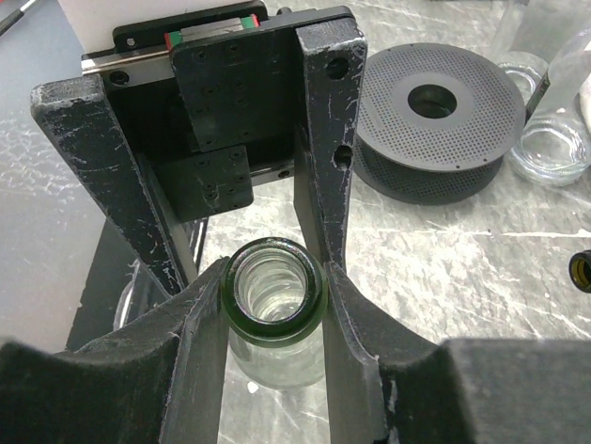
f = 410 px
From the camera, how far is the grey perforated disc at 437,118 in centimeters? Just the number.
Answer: 46.9
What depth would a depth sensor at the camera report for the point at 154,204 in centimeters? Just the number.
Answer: 14.3
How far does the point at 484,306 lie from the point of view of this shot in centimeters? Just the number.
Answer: 40.7
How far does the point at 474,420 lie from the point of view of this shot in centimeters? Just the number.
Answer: 3.0
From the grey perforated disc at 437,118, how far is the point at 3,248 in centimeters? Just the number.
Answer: 52.6
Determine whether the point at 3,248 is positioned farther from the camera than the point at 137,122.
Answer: yes
